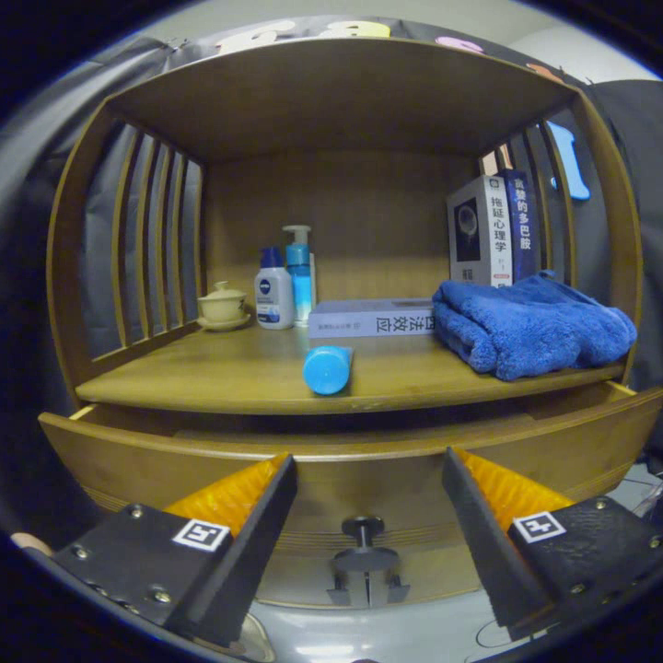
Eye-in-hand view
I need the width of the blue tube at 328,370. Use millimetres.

32

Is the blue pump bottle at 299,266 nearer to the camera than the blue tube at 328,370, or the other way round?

blue tube

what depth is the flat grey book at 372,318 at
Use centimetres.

38.1

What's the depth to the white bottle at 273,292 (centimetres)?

42.8

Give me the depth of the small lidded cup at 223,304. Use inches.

16.9

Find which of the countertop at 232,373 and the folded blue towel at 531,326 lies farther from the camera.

countertop

